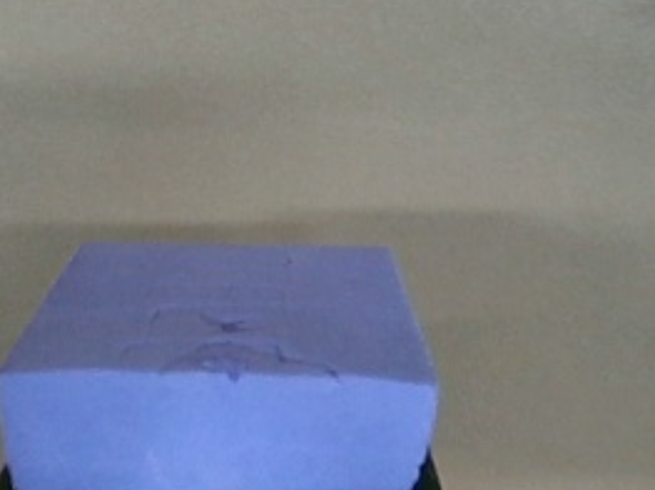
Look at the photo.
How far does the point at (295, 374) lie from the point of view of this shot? Its depth is about 13.1 cm.
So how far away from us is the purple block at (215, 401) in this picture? The camera is 13.1 cm from the purple block at (215, 401).
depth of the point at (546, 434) Its depth is about 26.0 cm.
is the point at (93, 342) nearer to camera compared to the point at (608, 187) Yes.
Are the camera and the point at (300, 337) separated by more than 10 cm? Yes.
